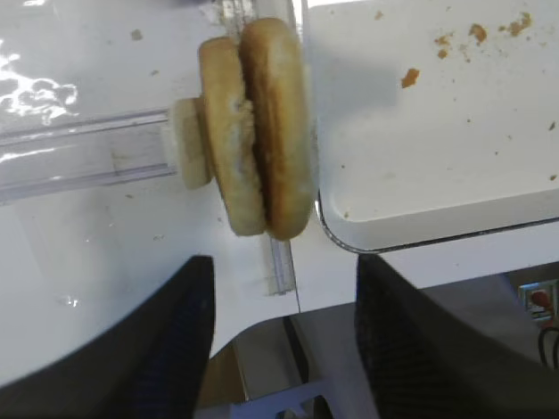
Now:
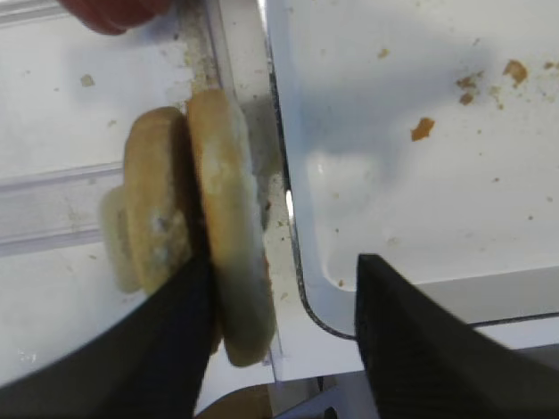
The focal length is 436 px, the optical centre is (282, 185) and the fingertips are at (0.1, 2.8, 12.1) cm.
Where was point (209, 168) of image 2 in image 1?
[276, 57]
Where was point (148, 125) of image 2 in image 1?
[215, 43]
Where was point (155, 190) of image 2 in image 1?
[232, 80]
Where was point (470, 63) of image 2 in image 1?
[444, 25]
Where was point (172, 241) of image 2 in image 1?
[244, 121]
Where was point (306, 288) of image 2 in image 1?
[322, 207]
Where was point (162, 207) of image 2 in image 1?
[238, 92]
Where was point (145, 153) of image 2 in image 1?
[221, 57]
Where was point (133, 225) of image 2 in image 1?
[214, 108]
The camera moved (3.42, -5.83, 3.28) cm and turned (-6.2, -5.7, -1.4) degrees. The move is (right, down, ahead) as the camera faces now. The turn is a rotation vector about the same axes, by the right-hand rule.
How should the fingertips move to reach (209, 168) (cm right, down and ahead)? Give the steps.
Match in image 1: (276, 57)
Lens distortion: small
With the camera's turn undone = (276, 57) rotated by (6.2, 5.7, 1.4) degrees = (324, 4)
Shift in y = 4 - 168 = -164 px
Pixels from centre = 4 - 185 = -181 px
Depth = (focal length * move down - pixels from centre * move ahead) / shift = (436 * (-5.83) - (-181) * 3.28) / (-164) = (-2541.88 - (-593.68)) / (-164) = -1948.2 / (-164) = 11.9 cm
Right of the camera = (x - centre x) * depth / focal length = (209 - 282) * 11.9 / 436 = -2.0 cm
Down from the camera = (y - centre y) * depth / focal length = (168 - 185) * 11.9 / 436 = -0.5 cm
From the fingertips = (right, down, depth) - fingertips = (-2.0, -0.5, 11.9) - (0.1, 2.8, 12.1) = (-2.1, -3.3, -0.2) cm
Between the fingers? no
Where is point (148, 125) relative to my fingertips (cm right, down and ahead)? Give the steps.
Match in image 1: (215, 43)
Lens distortion: small
With the camera's turn undone = (215, 43) rotated by (6.2, 5.7, 1.4) degrees = (261, -11)
Shift in y = -11 - 125 = -136 px
Pixels from centre = -11 - 185 = -196 px
Depth = (focal length * move down - pixels from centre * move ahead) / shift = (436 * (-5.83) - (-196) * 3.28) / (-136) = (-2541.88 - (-642.88)) / (-136) = -1899 / (-136) = 14.0 cm
Right of the camera = (x - centre x) * depth / focal length = (148 - 282) * 14.0 / 436 = -4.3 cm
Down from the camera = (y - centre y) * depth / focal length = (125 - 185) * 14.0 / 436 = -1.9 cm
From the fingertips = (right, down, depth) - fingertips = (-4.3, -1.9, 14.0) - (0.1, 2.8, 12.1) = (-4.4, -4.7, 1.9) cm
Between the fingers? no
